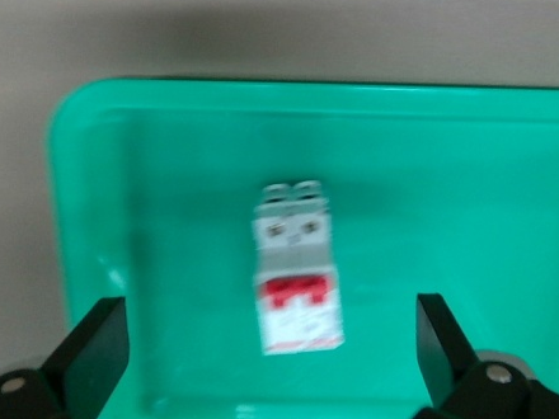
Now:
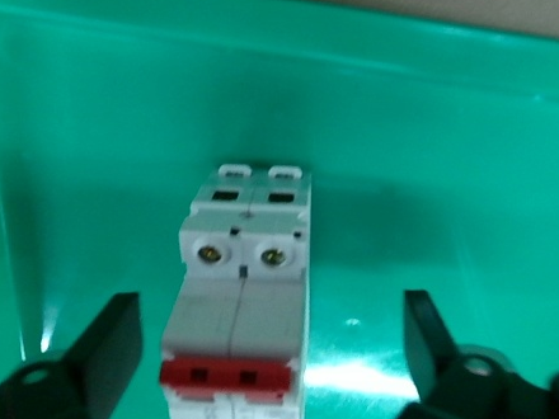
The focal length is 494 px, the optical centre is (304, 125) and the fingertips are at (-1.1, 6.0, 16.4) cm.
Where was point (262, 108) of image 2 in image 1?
[289, 147]
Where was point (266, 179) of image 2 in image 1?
[297, 189]
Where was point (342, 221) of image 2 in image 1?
[348, 204]
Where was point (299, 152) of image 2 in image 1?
[315, 171]
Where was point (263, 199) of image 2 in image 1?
[299, 199]
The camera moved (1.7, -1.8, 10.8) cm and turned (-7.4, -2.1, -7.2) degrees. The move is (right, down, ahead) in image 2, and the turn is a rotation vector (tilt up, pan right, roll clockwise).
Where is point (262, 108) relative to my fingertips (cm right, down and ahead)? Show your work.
Same point in image 1: (289, 147)
Lens distortion: small
Without the rotation = (289, 147) rotated by (7.4, 2.1, 7.2) degrees = (308, 82)
Shift in x = 308 - 262 = 46 px
Pixels from centre = 308 - 304 = 4 px
Depth = (focal length * move right - pixels from centre * move ahead) / shift = (494 * 1.7 - 4 * 10.8) / 46 = (839.8 - 43.2) / 46 = 796.6 / 46 = 17.3 cm
Right of the camera = (x - centre x) * depth / focal length = (262 - 304) * 17.3 / 494 = -1.5 cm
Down from the camera = (y - centre y) * depth / focal length = (108 - 125) * 17.3 / 494 = -0.6 cm
From the fingertips = (right, down, depth) - fingertips = (-1.5, -0.6, 17.3) - (-1.1, 6.0, 16.4) = (-0.4, -6.6, 0.9) cm
If I closed now, would that point be between the fingertips? no
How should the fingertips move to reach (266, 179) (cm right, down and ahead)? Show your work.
Same point in image 1: (297, 189)
Lens distortion: small
Without the rotation = (297, 189) rotated by (7.4, 2.1, 7.2) degrees = (311, 125)
Shift in y = 125 - 179 = -54 px
Pixels from centre = 125 - 125 = 0 px
Depth = (focal length * move down - pixels from centre * move ahead) / shift = (494 * (-1.8) - 0 * 10.8) / (-54) = (-889.2 - 0) / (-54) = -889.2 / (-54) = 16.5 cm
Right of the camera = (x - centre x) * depth / focal length = (266 - 304) * 16.5 / 494 = -1.3 cm
Down from the camera = (y - centre y) * depth / focal length = (179 - 125) * 16.5 / 494 = 1.8 cm
From the fingertips = (right, down, depth) - fingertips = (-1.3, 1.8, 16.5) - (-1.1, 6.0, 16.4) = (-0.2, -4.2, 0.1) cm
If I closed now, would that point be between the fingertips? no
